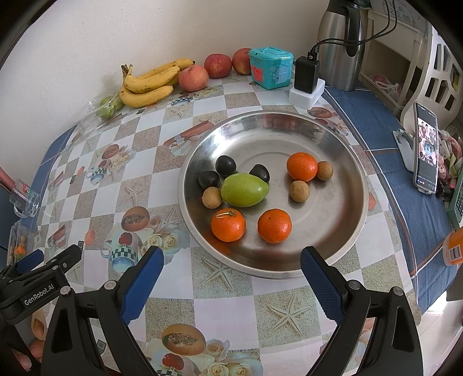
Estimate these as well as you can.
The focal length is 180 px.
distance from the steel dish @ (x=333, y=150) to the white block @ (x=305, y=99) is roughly 13.3cm
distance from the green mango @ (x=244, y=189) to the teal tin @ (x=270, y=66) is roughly 28.3cm
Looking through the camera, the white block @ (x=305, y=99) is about 27.8cm away.
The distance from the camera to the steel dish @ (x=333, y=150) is 22.0cm.
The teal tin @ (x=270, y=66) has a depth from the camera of 28.3cm.
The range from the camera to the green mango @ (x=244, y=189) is 19.2cm.
